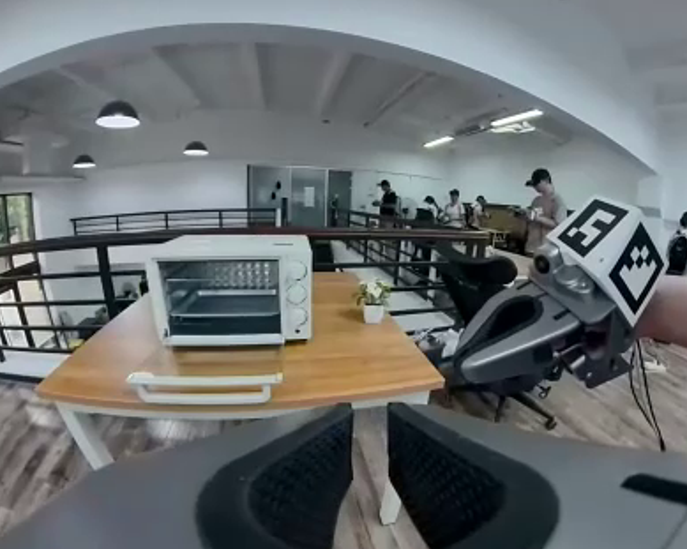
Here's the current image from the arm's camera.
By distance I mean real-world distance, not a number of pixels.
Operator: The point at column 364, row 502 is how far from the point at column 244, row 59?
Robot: around 5165 mm
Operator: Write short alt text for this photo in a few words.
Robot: White toaster oven on a wooden table
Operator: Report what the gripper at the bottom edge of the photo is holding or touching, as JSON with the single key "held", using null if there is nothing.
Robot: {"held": null}
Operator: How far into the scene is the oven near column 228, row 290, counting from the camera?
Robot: around 895 mm
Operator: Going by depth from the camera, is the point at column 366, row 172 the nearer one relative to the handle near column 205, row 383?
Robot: no
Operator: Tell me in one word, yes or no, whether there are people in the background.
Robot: Yes
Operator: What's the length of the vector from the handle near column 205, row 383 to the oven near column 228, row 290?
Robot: around 452 mm
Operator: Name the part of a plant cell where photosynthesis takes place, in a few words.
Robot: The chloroplast
